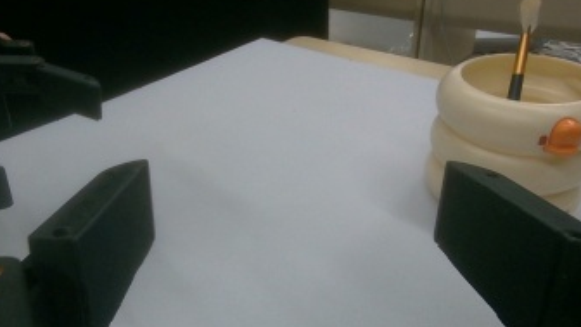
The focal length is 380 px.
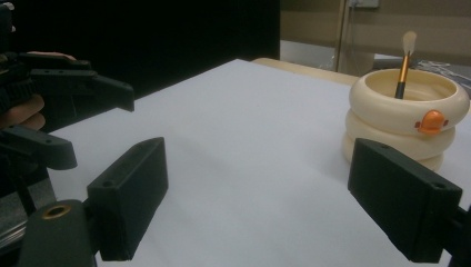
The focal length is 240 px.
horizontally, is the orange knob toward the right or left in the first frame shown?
Right
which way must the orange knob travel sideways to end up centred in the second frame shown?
Left
